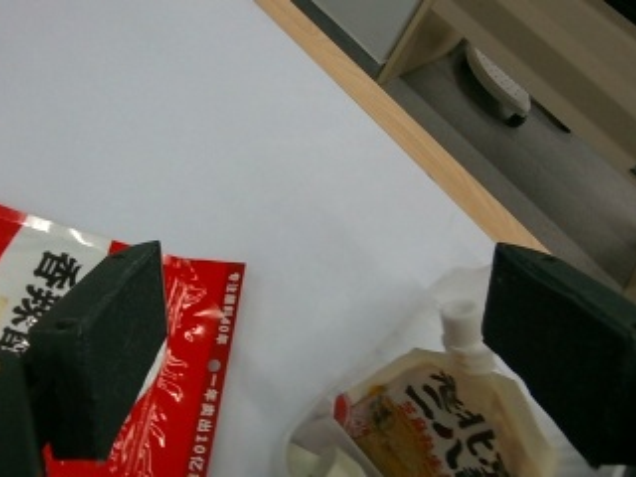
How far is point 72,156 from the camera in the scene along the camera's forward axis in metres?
0.331

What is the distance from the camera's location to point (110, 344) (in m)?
0.069

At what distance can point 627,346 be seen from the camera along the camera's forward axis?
0.066 metres

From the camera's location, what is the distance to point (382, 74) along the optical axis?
1.618 metres

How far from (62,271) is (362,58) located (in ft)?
5.083

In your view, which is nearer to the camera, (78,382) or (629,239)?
(78,382)

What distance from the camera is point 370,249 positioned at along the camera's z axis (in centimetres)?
39.9

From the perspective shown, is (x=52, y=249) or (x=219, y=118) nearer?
(x=52, y=249)

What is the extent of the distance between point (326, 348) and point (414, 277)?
0.118m

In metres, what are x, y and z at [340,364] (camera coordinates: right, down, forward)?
(0.017, 0.096, 0.329)

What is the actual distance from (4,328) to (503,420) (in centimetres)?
27.5

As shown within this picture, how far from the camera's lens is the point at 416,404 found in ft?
0.743

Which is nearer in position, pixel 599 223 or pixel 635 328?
pixel 635 328

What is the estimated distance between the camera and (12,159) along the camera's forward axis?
1.015 ft

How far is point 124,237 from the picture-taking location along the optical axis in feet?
1.025

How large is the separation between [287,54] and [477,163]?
1.277m

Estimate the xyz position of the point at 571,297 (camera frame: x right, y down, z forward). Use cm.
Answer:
(4.4, 1.0, 7.7)
